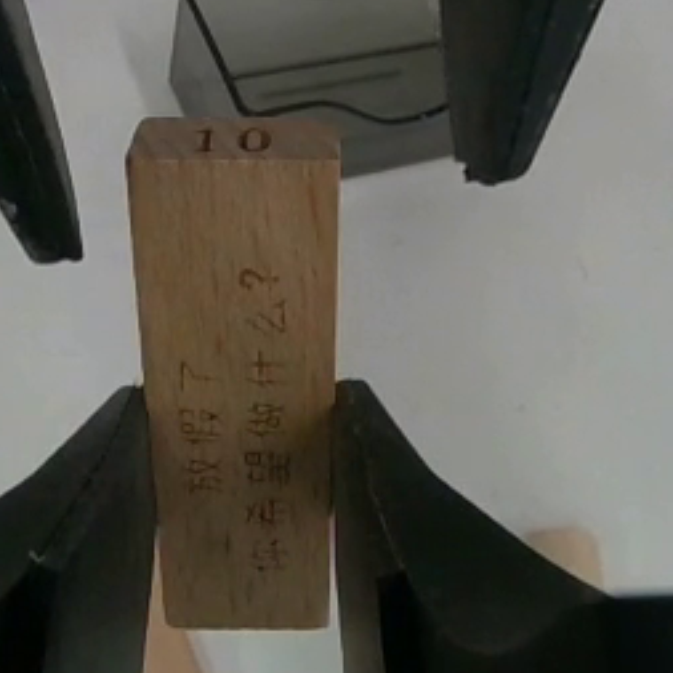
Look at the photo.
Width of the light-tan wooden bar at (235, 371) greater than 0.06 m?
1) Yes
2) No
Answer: 2
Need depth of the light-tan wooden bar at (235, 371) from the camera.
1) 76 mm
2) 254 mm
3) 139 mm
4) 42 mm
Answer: 3
